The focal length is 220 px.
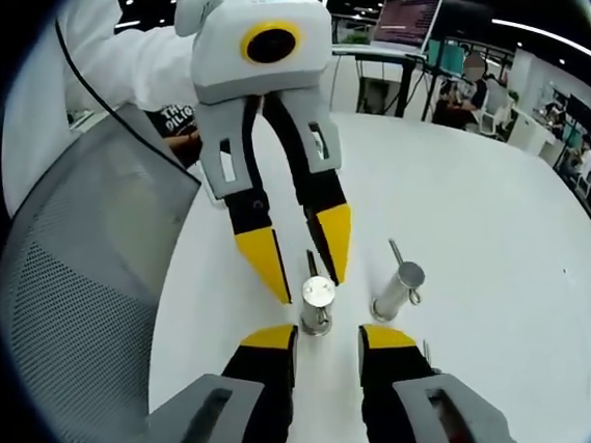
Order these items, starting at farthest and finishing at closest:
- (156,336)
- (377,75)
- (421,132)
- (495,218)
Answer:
(377,75) > (421,132) > (495,218) > (156,336)

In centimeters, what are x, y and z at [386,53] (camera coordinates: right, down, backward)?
(20.6, -41.2, -38.2)

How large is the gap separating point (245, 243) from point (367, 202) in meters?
0.19

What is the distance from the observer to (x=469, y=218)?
0.768ft

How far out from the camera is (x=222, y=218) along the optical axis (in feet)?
0.82

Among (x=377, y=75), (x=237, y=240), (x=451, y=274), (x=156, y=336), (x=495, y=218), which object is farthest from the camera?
(x=377, y=75)

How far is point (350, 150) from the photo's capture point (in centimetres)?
34.6

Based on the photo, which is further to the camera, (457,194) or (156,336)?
(457,194)

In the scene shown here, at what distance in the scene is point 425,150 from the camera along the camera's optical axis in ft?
1.17

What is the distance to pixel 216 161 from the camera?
11.3 centimetres

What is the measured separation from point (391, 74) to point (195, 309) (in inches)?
79.70

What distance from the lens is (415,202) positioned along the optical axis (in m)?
0.26

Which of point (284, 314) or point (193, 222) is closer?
point (284, 314)

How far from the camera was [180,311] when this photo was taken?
173 millimetres

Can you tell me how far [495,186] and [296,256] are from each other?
402mm

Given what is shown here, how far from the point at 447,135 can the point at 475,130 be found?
6.306 ft

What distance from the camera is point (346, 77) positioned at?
134.5cm

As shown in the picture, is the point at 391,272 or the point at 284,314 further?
the point at 391,272

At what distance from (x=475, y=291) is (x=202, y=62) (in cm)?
29.1

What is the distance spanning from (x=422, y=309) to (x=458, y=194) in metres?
0.21

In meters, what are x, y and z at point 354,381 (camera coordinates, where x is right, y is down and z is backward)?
(0.042, 0.121, -0.129)

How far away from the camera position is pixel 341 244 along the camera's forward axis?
12.4cm

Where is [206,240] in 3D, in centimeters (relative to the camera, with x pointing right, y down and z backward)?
(-10.0, 2.0, -23.0)
